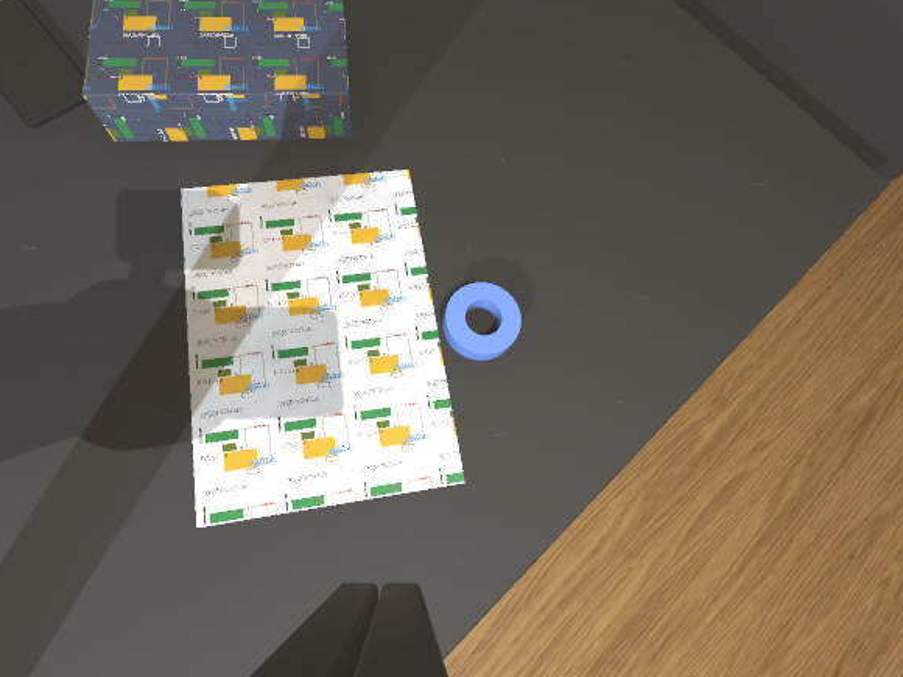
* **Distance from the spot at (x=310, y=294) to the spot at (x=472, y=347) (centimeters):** 14.9cm
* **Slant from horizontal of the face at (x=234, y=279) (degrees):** 0 deg
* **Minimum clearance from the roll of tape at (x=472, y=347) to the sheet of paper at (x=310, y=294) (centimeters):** 0.5cm
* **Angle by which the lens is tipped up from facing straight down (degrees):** 20 deg
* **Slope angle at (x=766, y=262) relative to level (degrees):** 0 deg
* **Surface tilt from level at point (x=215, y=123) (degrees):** 90 deg
